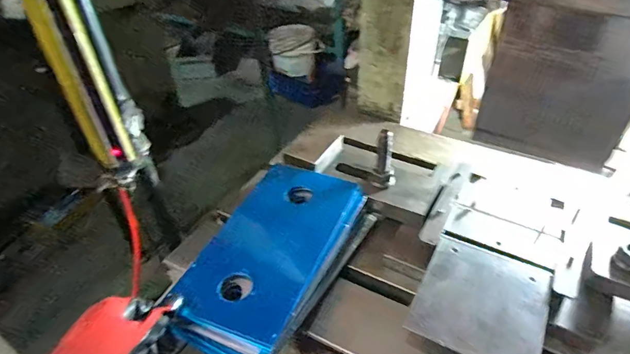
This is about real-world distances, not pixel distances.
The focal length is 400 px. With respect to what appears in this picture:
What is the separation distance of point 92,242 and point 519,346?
2.787 feet

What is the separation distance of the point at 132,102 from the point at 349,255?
1.221ft

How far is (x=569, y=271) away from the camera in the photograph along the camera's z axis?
1.610ft

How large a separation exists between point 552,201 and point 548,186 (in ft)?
0.30

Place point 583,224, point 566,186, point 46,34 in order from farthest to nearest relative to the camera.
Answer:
point 566,186, point 583,224, point 46,34

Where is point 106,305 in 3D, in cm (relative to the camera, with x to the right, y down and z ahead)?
(-20.4, 12.7, 41.3)

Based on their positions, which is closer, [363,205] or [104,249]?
[363,205]

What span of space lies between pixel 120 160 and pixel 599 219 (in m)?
0.67

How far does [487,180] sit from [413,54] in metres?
0.32

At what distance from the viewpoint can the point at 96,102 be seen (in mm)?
493

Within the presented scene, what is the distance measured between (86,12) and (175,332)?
14.84 inches

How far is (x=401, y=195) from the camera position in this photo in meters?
0.63

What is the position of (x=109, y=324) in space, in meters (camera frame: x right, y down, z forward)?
(-0.194, 0.142, 0.399)

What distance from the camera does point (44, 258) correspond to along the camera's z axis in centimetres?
87.6

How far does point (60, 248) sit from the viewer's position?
88.6 cm

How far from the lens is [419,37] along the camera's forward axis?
0.81 meters

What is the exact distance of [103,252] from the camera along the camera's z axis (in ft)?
3.08

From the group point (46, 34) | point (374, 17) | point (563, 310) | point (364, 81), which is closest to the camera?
point (46, 34)

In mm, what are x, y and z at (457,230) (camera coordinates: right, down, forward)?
(203, 75, 557)

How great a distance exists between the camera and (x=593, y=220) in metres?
0.56

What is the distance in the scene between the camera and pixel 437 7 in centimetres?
84.8

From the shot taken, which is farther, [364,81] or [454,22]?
[454,22]

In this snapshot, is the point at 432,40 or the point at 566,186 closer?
the point at 566,186
